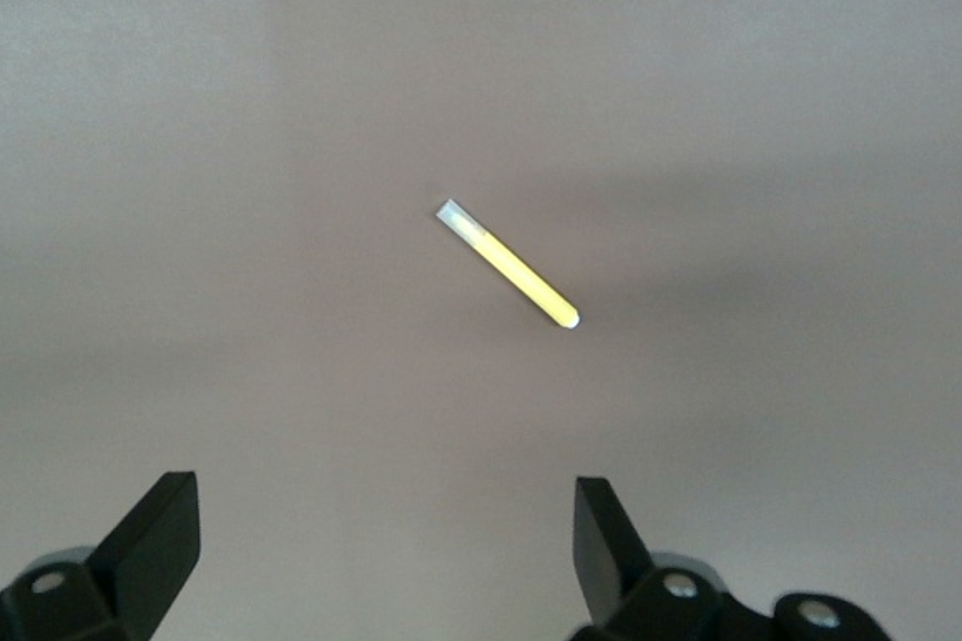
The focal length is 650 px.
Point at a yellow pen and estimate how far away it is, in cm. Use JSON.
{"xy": [509, 268], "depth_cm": 46.1}
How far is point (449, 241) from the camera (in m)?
0.463
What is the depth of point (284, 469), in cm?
50.8
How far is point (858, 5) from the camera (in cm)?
43.2
